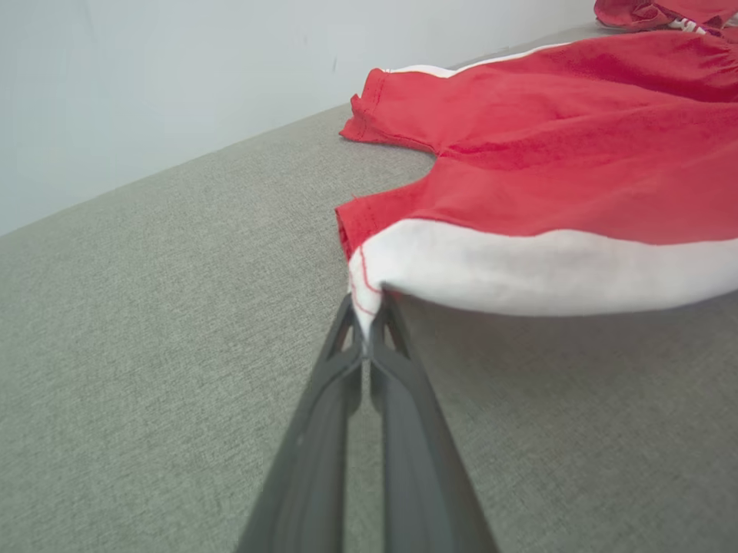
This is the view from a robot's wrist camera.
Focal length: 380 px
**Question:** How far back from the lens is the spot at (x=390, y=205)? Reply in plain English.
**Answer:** The spot at (x=390, y=205) sits about 228 millimetres away.

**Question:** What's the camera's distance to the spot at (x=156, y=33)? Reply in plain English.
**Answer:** 447 millimetres, roughly.

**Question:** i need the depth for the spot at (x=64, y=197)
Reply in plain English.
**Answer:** 485 millimetres.

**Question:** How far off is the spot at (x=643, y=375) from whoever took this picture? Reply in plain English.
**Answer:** Somewhere near 160 millimetres.

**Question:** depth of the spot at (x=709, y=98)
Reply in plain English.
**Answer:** Approximately 277 millimetres.

